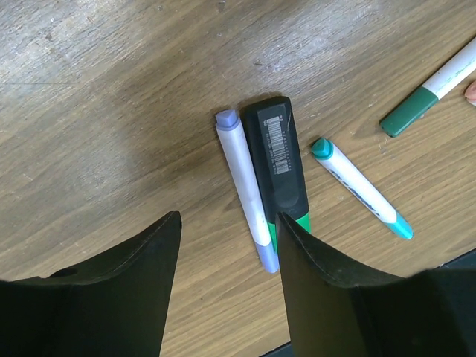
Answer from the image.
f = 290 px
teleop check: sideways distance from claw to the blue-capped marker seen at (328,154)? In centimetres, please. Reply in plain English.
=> For the blue-capped marker seen at (328,154): 5.7 centimeters to the right.
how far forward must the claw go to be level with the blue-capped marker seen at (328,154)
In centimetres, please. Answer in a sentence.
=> The blue-capped marker seen at (328,154) is 3.7 centimeters ahead.
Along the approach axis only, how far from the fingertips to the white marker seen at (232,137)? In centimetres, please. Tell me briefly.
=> Roughly 3.2 centimeters.
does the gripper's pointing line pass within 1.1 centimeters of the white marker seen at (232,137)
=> no
